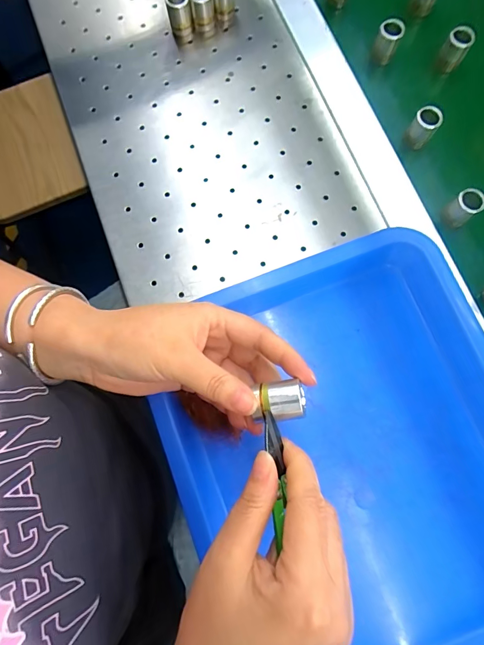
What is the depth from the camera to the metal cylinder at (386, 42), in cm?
36.5
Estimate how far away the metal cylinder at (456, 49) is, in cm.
36.3
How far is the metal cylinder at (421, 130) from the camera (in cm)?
34.4
